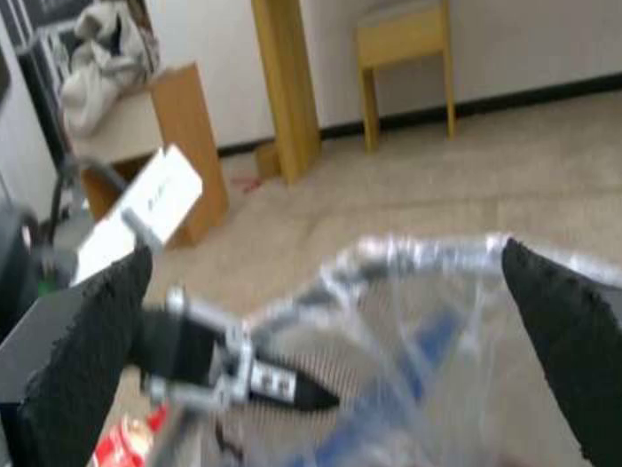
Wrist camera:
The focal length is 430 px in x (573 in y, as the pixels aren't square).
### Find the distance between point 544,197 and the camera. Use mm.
1174 millimetres

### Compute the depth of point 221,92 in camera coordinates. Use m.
2.305 metres

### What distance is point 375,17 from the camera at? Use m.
1.695 metres

